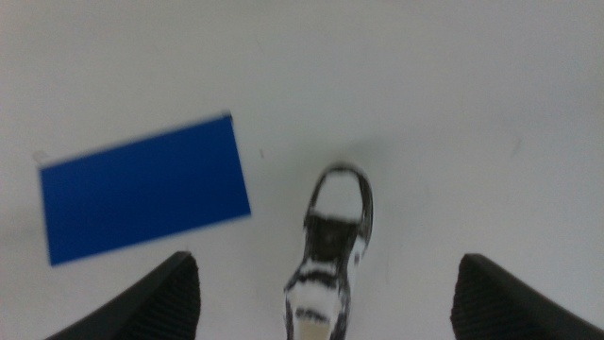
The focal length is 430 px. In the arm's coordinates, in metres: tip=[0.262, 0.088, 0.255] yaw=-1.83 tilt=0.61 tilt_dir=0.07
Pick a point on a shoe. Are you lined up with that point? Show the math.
Shoe: at (330, 254)
Where the gripper would land if lowered vertically: (374, 275)
Gap right in the image ≈ -0.025 m
Gap up in the image ≈ 0.014 m
Image right, in the arm's axes = (cos(yaw), sin(yaw)) = (cos(-1.83), sin(-1.83)) = (-0.256, -0.967)
Image up, in the arm's axes = (-sin(yaw), cos(yaw)) = (0.967, -0.256)
Move = gap right × image right + gap up × image up = -0.025 × (-0.256, -0.967) + 0.014 × (0.967, -0.256) = (0.020, 0.021) m
Goal = tip + move = (0.262, 0.088) + (0.020, 0.021) = (0.282, 0.109) m
Length of the move = √(0.020² + 0.021²) = 0.029 m
Lined up (within 0.02 m)? 0.029 ≥ 0.02, so no
